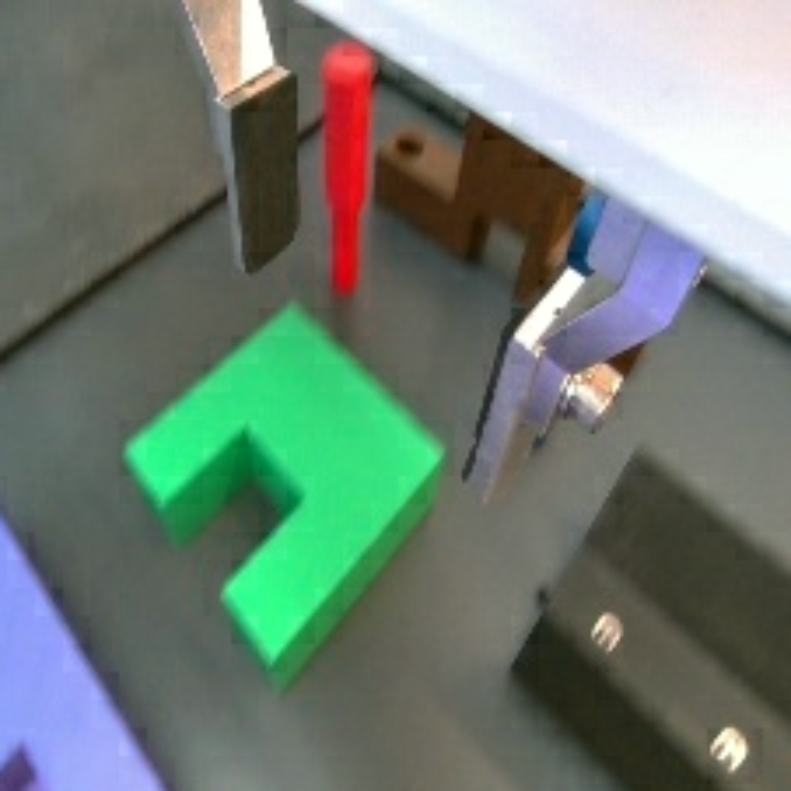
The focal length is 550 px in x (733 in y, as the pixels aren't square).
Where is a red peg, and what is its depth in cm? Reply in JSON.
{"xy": [348, 71], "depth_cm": 24.6}
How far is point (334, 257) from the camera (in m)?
0.313
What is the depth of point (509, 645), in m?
0.232
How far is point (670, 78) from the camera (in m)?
0.060
